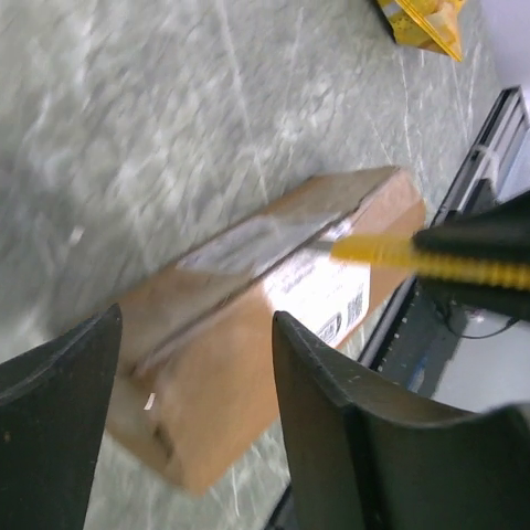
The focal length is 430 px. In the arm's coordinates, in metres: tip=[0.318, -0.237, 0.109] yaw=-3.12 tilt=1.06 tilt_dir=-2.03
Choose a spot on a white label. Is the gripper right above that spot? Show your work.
White label: pixel (320, 289)
Where the gripper would land: (81, 301)
Gap right in the image ≈ 0.092 m
Gap up in the image ≈ 0.008 m
Image right, in the arm's axes = (cos(yaw), sin(yaw)) = (cos(-3.12), sin(-3.12)) = (-1.000, -0.022)
Image up, in the arm's axes = (-sin(yaw), cos(yaw)) = (0.022, -1.000)
Move = gap right * image right + gap up * image up = 0.092 * (-1.000, -0.022) + 0.008 * (0.022, -1.000) = (-0.092, -0.010) m
Goal = tip + move = (0.318, -0.237) + (-0.092, -0.010) = (0.226, -0.247) m
Length of the move = sqrt((-0.092)^2 + (-0.010)^2) = 0.093 m
Lined up (within 0.02 m)? 0.093 >= 0.02, so no
